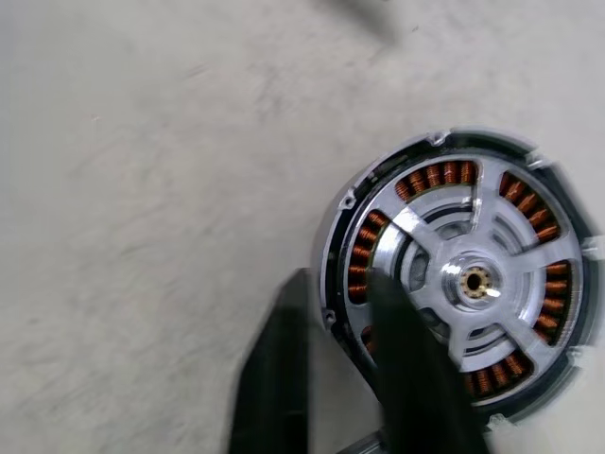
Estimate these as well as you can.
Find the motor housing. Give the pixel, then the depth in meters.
(453,285), 0.10 metres
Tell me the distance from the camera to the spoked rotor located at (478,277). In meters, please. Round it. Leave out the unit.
0.10
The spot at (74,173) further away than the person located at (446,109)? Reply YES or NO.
Person not visible
